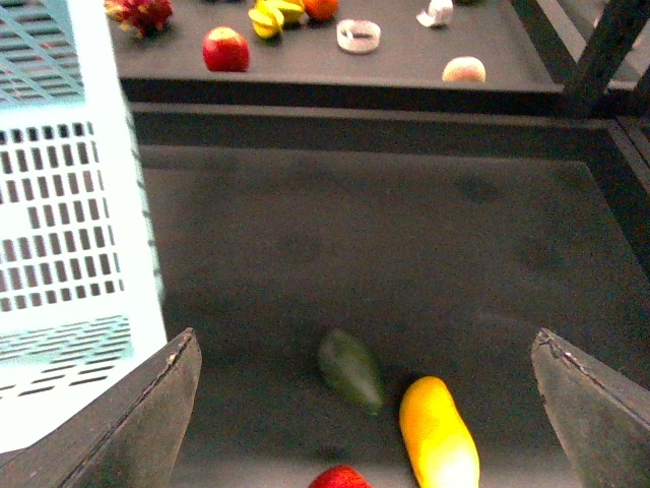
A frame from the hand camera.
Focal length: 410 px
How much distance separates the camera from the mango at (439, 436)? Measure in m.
Close to 0.376 metres.
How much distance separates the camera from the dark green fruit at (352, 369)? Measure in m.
Close to 0.422 metres.
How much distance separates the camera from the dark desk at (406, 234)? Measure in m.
Close to 0.580 metres.
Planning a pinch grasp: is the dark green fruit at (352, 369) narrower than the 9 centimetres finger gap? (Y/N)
Y
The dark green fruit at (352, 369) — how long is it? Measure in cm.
That's around 8.5 centimetres.
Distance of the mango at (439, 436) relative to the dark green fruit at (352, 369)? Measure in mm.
The distance is about 103 millimetres.
